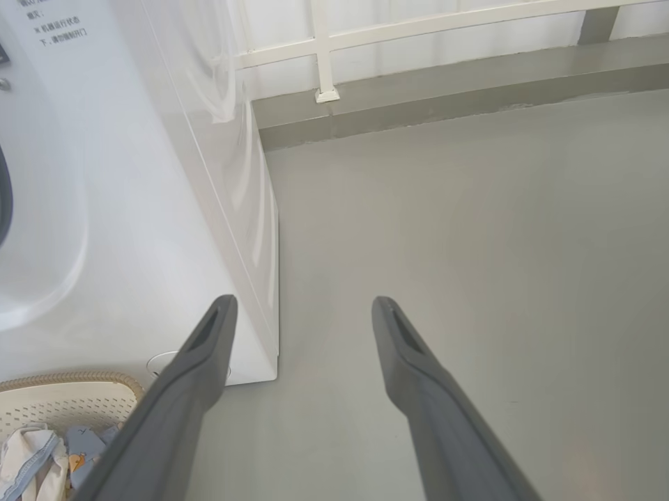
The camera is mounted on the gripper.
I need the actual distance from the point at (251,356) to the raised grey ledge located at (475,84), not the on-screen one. Around 1019 mm
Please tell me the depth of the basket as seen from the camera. Around 385 mm
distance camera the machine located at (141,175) Around 243 mm
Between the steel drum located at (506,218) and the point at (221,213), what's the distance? Not in this picture
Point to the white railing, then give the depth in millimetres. (323,48), 1025 mm
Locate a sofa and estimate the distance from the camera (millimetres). Sofa not visible
